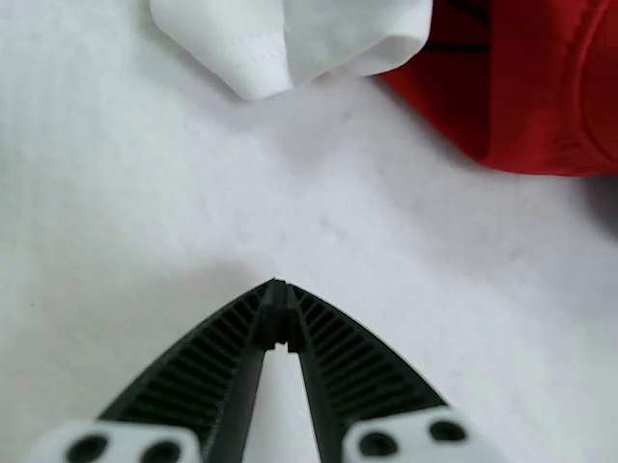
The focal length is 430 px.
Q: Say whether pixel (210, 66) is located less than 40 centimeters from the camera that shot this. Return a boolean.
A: true
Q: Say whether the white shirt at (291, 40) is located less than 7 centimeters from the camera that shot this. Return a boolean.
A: false
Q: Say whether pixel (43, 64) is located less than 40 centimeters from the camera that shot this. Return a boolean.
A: true
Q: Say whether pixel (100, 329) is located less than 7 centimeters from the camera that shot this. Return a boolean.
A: false
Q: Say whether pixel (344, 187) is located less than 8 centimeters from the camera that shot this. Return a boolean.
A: false
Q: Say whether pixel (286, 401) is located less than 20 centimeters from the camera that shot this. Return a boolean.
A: true
